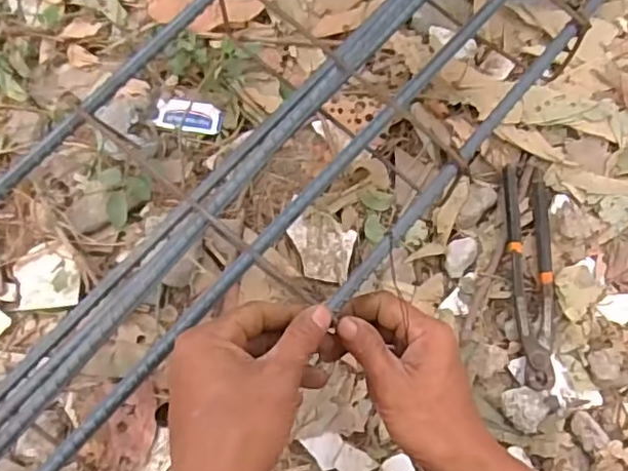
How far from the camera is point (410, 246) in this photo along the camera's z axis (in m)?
0.580

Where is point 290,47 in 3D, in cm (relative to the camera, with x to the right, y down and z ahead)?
(-2.0, -19.1, 62.4)

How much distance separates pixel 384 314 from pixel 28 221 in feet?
1.212

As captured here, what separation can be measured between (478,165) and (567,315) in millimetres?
170

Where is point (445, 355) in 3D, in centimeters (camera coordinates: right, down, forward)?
(8.7, 7.9, 38.2)

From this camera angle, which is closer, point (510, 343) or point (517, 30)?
point (510, 343)

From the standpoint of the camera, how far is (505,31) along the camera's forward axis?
0.618 metres

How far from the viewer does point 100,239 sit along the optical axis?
58.7cm

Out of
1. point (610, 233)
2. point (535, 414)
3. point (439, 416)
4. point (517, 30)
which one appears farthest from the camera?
point (517, 30)

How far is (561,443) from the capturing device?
50.4 cm

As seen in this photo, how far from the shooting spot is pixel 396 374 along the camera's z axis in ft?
1.255

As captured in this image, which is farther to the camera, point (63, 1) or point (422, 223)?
point (63, 1)

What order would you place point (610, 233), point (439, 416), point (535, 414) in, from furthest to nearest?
1. point (610, 233)
2. point (535, 414)
3. point (439, 416)

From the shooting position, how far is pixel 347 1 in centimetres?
63.4

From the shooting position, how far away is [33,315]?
578 mm

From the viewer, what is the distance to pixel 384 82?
24.31 inches

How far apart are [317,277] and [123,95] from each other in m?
0.259

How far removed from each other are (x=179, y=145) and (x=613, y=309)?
0.453m

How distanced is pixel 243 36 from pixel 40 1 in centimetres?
20.4

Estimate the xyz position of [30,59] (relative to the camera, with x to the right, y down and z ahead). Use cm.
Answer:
(-27.3, -17.3, 63.9)

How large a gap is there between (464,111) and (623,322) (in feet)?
0.847

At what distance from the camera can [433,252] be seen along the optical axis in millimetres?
566

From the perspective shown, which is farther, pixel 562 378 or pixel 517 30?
pixel 517 30
